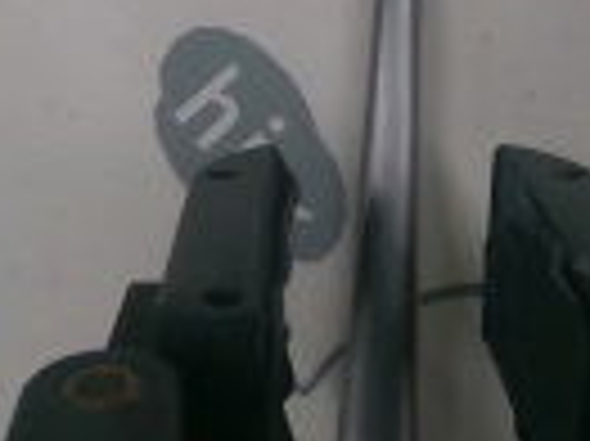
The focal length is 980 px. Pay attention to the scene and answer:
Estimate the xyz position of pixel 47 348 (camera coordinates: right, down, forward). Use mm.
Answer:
(-32, 16, 128)

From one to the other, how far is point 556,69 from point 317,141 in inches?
1.19

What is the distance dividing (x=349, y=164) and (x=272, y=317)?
0.05 metres

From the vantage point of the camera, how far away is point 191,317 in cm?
7.2

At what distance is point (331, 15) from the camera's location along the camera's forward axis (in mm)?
121

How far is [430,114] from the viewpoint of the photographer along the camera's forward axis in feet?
0.39

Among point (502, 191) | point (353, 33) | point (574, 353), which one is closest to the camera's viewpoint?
point (574, 353)

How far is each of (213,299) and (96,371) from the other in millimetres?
10

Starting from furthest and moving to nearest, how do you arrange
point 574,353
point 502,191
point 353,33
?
point 353,33 > point 502,191 > point 574,353

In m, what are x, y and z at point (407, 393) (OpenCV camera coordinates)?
(0.013, 0.020, 0.118)

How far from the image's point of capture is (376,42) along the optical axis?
12.0cm

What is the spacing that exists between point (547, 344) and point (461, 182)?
42mm

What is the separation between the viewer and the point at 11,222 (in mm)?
128

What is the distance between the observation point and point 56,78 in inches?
4.98

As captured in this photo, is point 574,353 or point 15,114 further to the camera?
point 15,114

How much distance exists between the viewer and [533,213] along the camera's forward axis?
86 millimetres

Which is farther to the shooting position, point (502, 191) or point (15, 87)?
point (15, 87)

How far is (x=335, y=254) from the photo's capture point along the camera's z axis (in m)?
0.12

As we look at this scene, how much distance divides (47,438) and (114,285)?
0.06 m

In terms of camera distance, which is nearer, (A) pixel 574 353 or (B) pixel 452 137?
(A) pixel 574 353

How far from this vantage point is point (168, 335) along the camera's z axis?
0.07 metres

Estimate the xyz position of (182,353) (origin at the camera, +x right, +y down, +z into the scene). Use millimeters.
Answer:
(-8, 10, 73)
